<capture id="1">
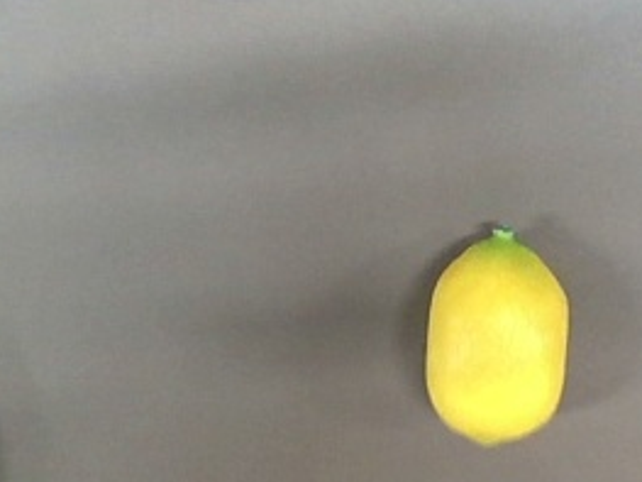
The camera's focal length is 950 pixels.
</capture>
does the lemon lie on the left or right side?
right
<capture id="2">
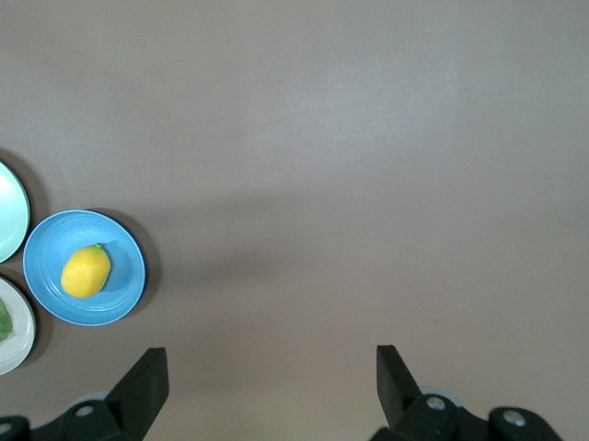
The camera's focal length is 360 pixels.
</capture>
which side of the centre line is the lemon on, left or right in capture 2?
left
